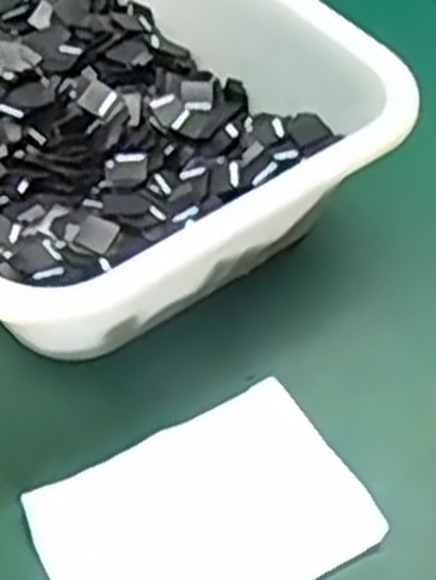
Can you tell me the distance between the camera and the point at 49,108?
0.420 meters

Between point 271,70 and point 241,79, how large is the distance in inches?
0.74

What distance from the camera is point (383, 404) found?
0.346 m

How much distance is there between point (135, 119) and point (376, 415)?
0.549 feet

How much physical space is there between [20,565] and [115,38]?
0.240 metres

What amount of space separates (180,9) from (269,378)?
0.598ft

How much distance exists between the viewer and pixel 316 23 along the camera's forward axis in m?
0.388

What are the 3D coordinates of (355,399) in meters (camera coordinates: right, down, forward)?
(0.048, 0.039, 0.346)

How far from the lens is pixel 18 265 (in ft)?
1.235

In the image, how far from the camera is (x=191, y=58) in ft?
1.454

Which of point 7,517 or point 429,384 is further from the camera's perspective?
point 429,384

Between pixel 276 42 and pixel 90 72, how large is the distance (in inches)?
3.21

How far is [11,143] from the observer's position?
0.408m

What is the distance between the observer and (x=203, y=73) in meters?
0.438

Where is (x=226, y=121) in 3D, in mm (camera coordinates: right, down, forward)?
(3, -69, 419)

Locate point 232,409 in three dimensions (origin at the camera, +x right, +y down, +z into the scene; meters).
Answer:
(0.005, 0.042, 0.347)

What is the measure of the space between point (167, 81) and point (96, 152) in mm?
49

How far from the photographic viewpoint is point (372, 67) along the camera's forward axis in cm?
37.2

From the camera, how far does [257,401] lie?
13.69 inches
